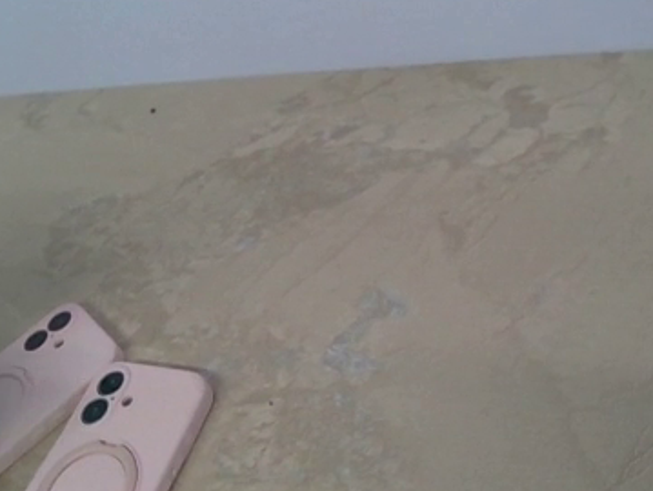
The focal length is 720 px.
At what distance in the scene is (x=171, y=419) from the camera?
1.161 ft

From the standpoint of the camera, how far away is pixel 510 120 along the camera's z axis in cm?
45.8

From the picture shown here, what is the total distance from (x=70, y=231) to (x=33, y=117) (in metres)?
0.209

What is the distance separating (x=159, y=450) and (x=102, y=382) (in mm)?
66

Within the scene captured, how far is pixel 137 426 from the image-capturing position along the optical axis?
358 millimetres

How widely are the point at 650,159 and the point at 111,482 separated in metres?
0.333

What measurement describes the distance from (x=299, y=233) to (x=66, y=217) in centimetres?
20.4

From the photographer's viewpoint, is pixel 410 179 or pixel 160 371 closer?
pixel 160 371

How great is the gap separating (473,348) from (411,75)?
0.842 feet

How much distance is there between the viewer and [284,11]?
551 mm

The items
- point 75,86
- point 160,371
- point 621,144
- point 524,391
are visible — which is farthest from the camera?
point 75,86

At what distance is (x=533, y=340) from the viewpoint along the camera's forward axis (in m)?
0.335

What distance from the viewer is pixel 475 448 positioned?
304mm

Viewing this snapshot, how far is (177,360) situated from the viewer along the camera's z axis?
399mm

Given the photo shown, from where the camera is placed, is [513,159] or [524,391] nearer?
[524,391]

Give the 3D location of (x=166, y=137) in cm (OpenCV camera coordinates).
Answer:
(-12.7, -8.5, 58.0)

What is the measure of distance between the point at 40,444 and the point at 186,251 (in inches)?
5.82

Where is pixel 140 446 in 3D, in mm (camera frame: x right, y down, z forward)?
(-92, 100, 348)

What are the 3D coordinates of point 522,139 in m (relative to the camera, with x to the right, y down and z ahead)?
(0.121, -0.065, 0.443)

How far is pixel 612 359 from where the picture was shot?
0.314 m

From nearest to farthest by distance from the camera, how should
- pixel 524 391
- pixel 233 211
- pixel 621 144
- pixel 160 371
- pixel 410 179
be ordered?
pixel 524 391 → pixel 160 371 → pixel 621 144 → pixel 410 179 → pixel 233 211

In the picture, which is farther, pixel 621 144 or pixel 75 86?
pixel 75 86

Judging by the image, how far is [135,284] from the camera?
45.8 cm
